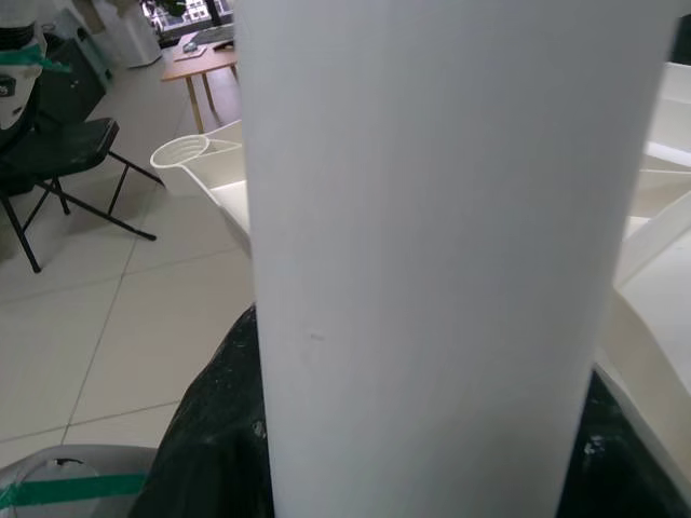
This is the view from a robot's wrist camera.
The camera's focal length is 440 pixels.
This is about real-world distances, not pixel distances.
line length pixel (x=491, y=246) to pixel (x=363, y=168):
1.9 cm
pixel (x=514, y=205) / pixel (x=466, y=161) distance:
0.9 cm
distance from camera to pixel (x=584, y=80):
5.0 cm
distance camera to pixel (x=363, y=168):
5.2 cm
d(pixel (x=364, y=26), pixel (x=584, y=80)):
2.6 cm
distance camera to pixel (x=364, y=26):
4.7 cm
